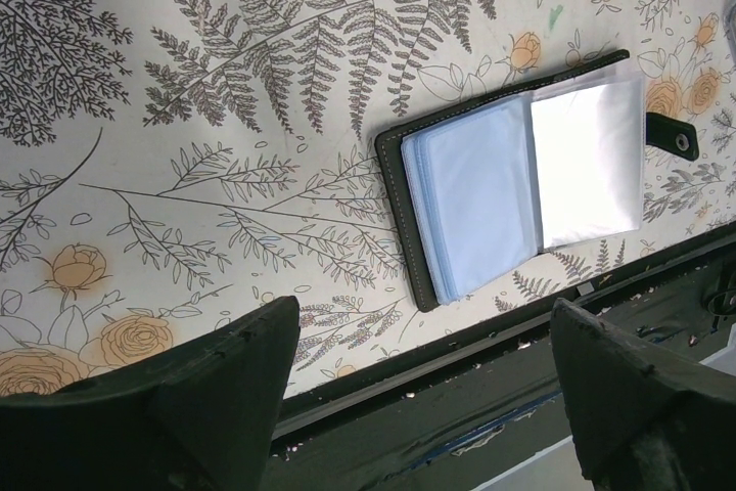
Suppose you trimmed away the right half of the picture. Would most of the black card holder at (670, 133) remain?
No
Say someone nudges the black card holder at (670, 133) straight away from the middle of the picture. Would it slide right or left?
Right
